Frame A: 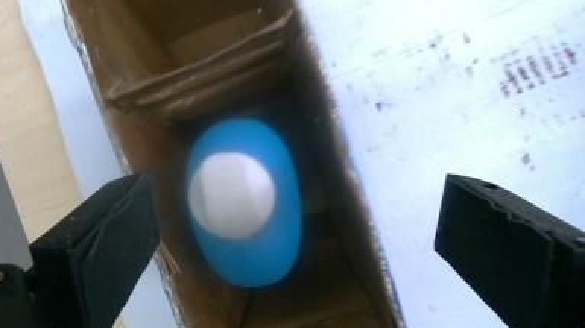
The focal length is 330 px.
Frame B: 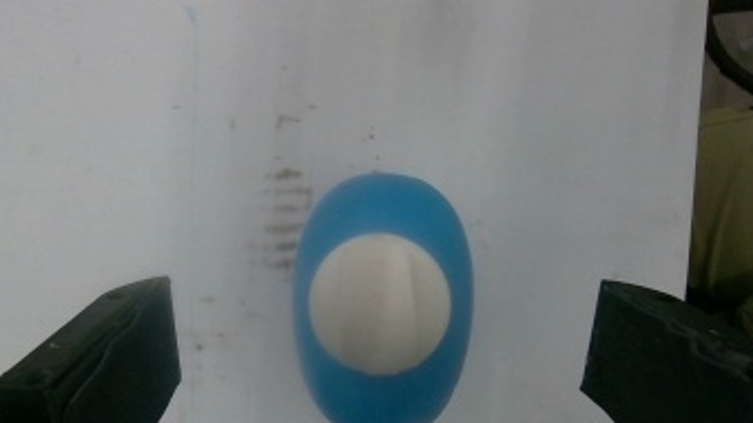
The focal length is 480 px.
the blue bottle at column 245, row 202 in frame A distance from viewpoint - 0.13 m
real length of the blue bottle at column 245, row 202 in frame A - 0.08 m
